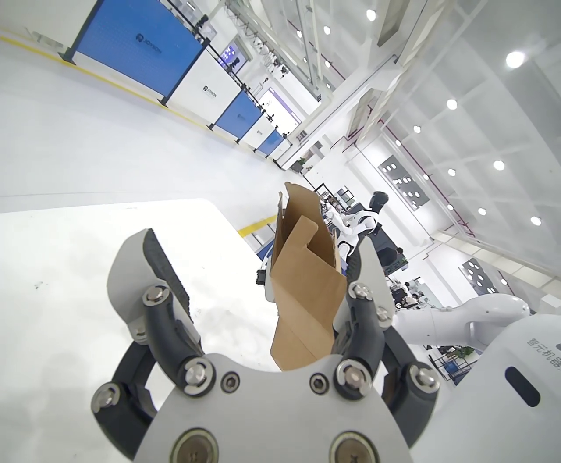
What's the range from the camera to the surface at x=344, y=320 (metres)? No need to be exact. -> Roughly 0.1 m from the viewpoint.
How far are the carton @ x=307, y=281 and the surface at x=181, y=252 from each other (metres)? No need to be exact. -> It's about 0.5 m.
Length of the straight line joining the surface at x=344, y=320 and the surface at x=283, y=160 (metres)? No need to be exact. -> Somewhere around 6.8 m.
